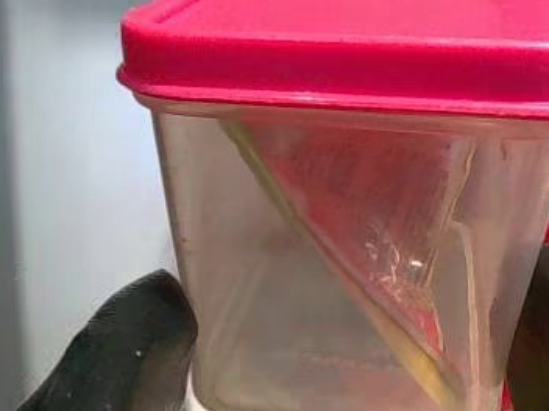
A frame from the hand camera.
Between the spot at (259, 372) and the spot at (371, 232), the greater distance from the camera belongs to the spot at (259, 372).
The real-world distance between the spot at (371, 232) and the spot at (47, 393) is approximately 0.047 m.
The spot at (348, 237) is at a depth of 0.091 m.
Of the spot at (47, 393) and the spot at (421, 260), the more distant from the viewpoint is the spot at (421, 260).
